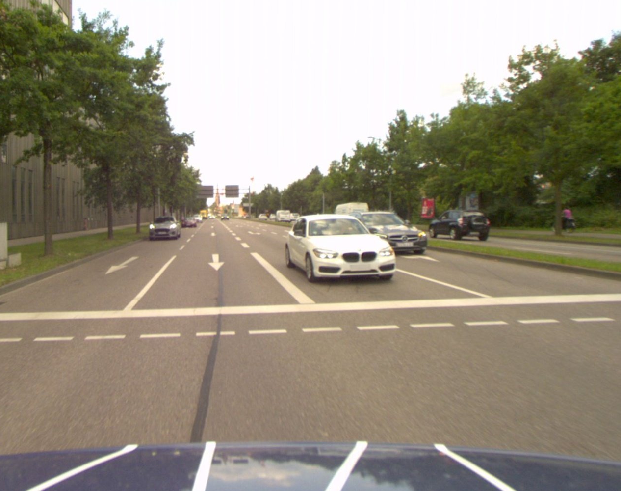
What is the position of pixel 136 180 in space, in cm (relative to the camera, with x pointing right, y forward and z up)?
(-1246, 2965, 455)

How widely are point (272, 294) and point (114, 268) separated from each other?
7.06 metres

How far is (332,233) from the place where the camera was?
12.7 meters

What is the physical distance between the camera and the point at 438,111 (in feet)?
119

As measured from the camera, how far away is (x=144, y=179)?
99.2 feet

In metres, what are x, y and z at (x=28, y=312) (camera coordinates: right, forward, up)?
(-5.03, 7.15, -1.21)

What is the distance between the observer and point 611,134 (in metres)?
25.5

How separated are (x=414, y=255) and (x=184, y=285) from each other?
847 cm

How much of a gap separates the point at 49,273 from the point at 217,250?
26.8 ft

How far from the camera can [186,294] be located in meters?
9.18

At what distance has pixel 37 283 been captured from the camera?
32.8 feet

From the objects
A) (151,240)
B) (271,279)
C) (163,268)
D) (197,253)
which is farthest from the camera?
(151,240)

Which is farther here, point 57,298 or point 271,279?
point 271,279

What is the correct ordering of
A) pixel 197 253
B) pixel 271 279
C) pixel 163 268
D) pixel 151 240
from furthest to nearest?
pixel 151 240, pixel 197 253, pixel 163 268, pixel 271 279

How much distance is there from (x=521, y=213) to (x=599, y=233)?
10.4 meters

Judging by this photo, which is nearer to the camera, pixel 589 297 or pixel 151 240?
pixel 589 297

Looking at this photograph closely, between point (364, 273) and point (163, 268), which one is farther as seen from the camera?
point (163, 268)

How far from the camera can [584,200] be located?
123 feet

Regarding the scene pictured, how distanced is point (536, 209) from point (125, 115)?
33619 millimetres

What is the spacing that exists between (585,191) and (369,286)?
108ft

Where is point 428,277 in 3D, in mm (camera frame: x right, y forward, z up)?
(2524, 11157, -697)

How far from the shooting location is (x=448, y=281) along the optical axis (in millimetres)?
10632

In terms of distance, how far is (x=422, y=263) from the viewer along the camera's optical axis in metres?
13.8
